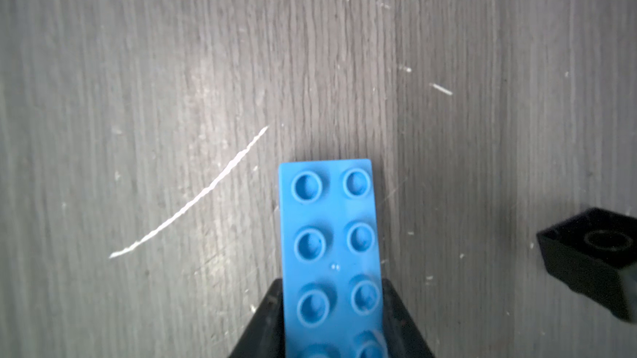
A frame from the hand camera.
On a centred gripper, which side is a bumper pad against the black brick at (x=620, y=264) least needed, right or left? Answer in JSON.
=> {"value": "left"}
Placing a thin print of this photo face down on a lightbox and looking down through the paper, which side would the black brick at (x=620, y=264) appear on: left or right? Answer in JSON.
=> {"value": "left"}
